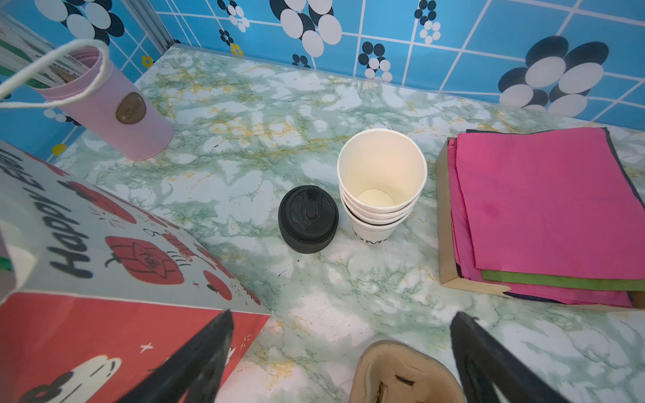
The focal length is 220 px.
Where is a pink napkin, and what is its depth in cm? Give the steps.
Position in the image: (556, 213)
Endpoints: (550, 131), (550, 274)
Apparent span = 274 - 131 = 143 px
Physical span ≈ 20.1 cm
Depth = focal length * physical span / apparent span = 220 * 20.1 / 143 = 30.9 cm
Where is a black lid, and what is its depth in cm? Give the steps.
Position in the image: (307, 213)
Endpoints: (278, 219), (338, 219)
Apparent span = 338 - 278 = 60 px
Physical span ≈ 8.6 cm
Depth = focal length * physical span / apparent span = 220 * 8.6 / 60 = 31.5 cm
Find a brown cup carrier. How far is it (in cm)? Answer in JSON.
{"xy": [399, 375], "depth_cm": 25.4}
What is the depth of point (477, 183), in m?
0.333
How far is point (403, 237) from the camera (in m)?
0.351
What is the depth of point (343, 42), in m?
0.500
